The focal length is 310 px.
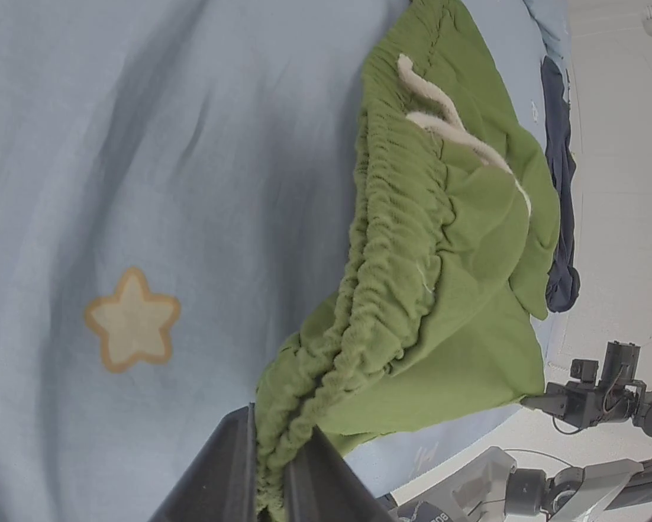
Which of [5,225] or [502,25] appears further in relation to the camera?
[502,25]

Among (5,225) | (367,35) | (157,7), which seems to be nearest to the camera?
(5,225)

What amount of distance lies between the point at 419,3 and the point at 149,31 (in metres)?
0.20

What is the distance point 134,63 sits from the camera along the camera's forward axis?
0.08 meters

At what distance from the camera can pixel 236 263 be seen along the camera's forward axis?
0.12m

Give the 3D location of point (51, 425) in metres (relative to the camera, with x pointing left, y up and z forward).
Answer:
(0.092, -0.059, 0.072)

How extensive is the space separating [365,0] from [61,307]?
0.23 meters

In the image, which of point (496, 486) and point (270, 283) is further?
point (496, 486)

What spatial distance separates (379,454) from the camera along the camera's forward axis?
22.0 cm

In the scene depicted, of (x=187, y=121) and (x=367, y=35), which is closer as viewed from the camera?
(x=187, y=121)

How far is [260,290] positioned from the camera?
13.1cm

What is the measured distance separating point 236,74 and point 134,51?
43 millimetres

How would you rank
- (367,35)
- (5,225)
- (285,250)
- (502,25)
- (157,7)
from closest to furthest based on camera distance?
(5,225) < (157,7) < (285,250) < (367,35) < (502,25)

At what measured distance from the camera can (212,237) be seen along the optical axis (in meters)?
0.11

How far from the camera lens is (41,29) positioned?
57mm

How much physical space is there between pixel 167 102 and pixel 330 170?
0.08 metres

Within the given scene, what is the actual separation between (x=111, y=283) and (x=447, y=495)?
0.42m

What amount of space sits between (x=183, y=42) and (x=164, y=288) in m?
0.10

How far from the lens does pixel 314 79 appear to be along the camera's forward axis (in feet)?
0.46

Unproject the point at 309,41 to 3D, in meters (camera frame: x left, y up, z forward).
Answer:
(0.005, 0.110, 0.134)

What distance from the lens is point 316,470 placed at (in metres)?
0.07

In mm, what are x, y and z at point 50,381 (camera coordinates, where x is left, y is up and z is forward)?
(89, -42, 72)

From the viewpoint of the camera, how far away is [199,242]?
11.0 cm
